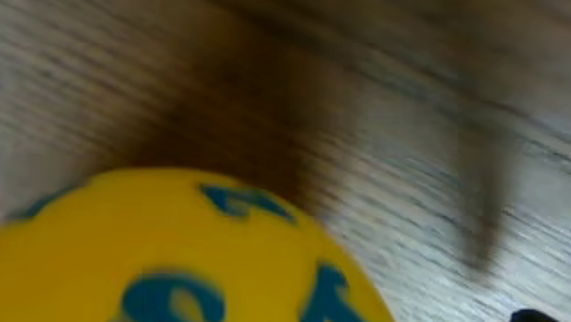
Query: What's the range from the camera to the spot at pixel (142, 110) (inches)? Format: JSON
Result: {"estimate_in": 3.6}
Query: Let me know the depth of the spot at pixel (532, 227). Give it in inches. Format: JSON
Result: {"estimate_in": 4.0}
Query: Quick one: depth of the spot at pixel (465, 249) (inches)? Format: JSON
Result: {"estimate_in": 4.1}
